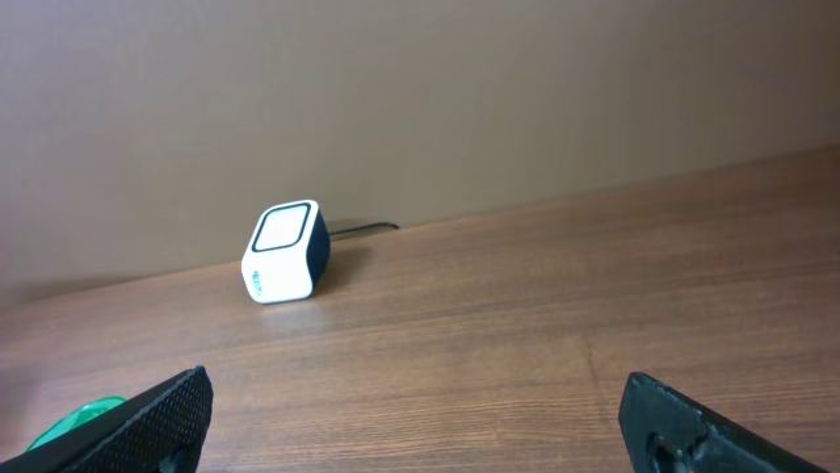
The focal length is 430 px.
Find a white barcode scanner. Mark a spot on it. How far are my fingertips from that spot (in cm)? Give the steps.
Where the fingertips would meet: pixel (415, 391), depth ≈ 9.5 cm
White barcode scanner: pixel (286, 254), depth ≈ 51.1 cm
Forward = object depth - fingertip depth = 51.1 - 9.5 = 41.6 cm
Right of the fingertips ≈ -15.5 cm
Down from the fingertips ≈ -1.2 cm
Straight-line distance = sqrt(forward^2 + right^2 + down^2) = sqrt(41.6^2 + (-15.5)^2 + (-1.2)^2) = 44.4 cm
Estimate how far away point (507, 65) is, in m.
0.531
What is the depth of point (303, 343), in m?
0.442
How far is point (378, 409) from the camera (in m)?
0.337
